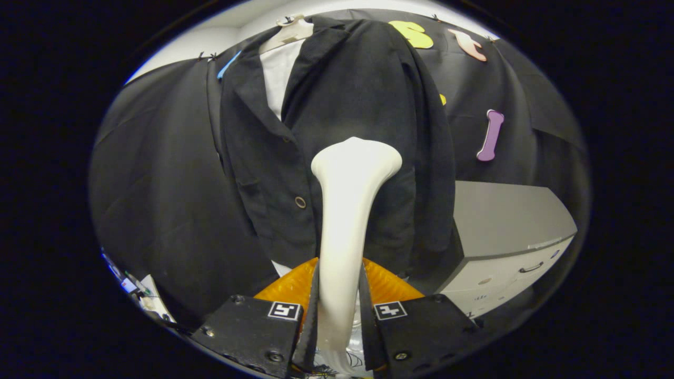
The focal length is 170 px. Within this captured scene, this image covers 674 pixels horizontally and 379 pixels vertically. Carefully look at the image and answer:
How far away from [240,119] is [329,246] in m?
0.289

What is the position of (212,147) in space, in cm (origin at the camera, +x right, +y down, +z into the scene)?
(-72.6, -28.7, 71.6)

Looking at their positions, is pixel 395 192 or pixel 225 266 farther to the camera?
pixel 225 266

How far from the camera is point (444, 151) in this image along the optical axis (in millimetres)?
208

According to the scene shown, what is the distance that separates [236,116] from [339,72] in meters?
0.201

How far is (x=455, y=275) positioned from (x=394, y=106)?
37.1 cm

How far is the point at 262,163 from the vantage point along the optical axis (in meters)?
0.257

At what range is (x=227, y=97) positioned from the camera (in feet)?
0.718

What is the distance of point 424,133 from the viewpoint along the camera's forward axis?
221 millimetres

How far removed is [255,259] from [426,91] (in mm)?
1352

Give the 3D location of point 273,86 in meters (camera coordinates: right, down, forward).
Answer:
(-0.119, -0.211, 0.220)

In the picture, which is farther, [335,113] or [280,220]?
[280,220]

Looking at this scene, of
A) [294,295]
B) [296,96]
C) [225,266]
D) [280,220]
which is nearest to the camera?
[294,295]

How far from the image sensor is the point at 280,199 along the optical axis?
0.868 ft

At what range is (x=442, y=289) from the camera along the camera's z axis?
0.904 ft

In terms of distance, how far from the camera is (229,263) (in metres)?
0.826

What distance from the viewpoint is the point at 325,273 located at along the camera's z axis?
0.354ft
